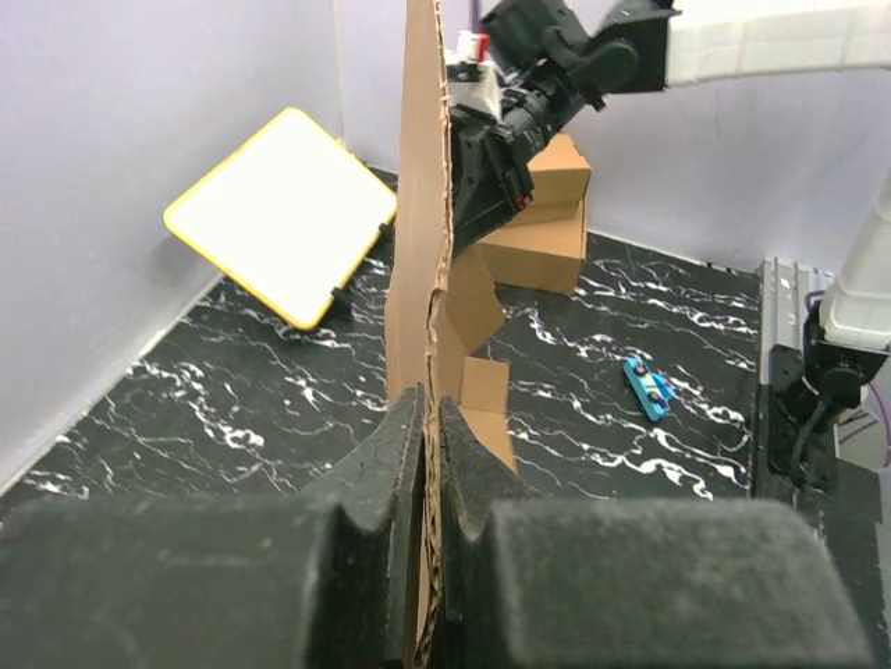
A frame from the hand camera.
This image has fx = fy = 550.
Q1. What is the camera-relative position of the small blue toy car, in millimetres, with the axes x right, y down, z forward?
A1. [257, 62, 637]

